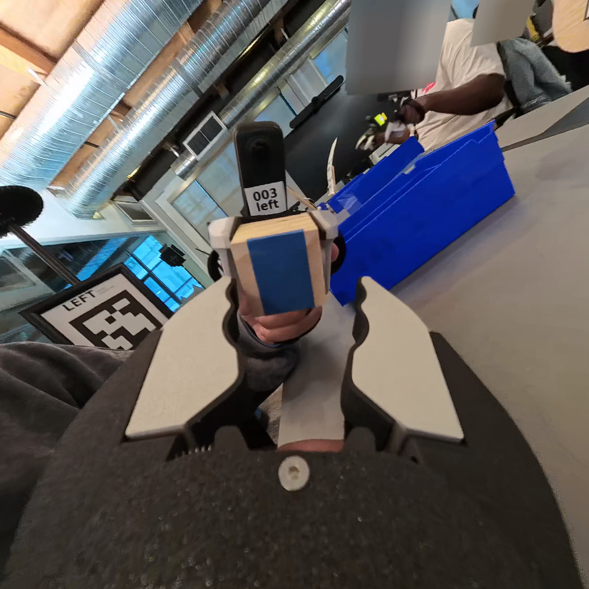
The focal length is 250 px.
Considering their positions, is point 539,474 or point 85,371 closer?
point 539,474

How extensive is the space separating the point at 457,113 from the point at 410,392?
1247 millimetres

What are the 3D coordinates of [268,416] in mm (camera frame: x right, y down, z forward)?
(-74, 343, 712)

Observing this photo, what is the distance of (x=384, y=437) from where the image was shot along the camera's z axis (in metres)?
0.066

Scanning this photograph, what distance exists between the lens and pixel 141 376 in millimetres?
73

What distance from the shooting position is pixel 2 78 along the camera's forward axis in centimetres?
231.8

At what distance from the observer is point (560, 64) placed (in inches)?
41.27

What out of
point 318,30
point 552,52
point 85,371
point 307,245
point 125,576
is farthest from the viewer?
point 318,30

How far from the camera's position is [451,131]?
3.565 feet

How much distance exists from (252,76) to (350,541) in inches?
213.72

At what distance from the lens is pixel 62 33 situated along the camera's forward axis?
2333 mm

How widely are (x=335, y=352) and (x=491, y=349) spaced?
185mm

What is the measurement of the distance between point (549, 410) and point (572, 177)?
0.313 m

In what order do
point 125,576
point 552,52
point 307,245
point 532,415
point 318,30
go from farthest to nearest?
1. point 318,30
2. point 552,52
3. point 532,415
4. point 307,245
5. point 125,576

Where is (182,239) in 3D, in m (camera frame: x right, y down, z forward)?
(-2.204, -1.081, 5.027)

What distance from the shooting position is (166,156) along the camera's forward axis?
14.607 ft

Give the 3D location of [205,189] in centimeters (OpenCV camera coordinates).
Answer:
(-175.8, -205.9, 503.1)

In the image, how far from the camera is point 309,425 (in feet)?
0.880

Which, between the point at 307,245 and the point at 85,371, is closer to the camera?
the point at 307,245

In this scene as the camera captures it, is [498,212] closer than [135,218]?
Yes

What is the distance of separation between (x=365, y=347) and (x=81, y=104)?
332.8 centimetres

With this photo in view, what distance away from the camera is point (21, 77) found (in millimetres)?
2407

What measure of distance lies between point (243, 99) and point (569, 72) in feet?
13.444
